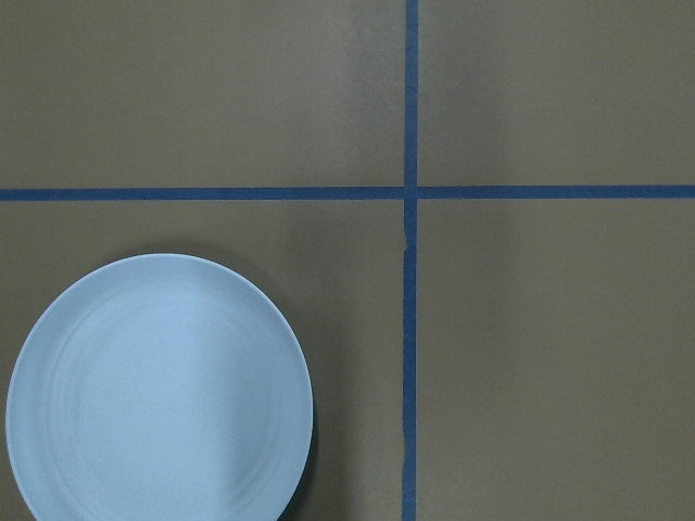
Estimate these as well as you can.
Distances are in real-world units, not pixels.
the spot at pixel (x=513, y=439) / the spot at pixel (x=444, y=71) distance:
289 mm
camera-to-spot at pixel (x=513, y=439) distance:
367 mm
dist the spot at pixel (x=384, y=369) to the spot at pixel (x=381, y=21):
283 mm
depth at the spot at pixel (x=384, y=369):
381 mm
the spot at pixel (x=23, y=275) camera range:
413 mm
